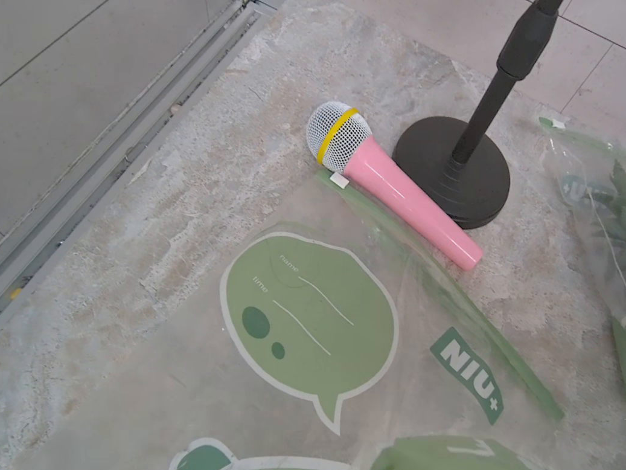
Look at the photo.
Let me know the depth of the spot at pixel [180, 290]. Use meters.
0.291 m
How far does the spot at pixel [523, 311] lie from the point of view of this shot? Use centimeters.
31.0 cm
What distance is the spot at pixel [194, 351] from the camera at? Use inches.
10.7 in
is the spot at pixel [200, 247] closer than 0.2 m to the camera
no
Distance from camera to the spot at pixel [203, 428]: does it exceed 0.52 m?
no
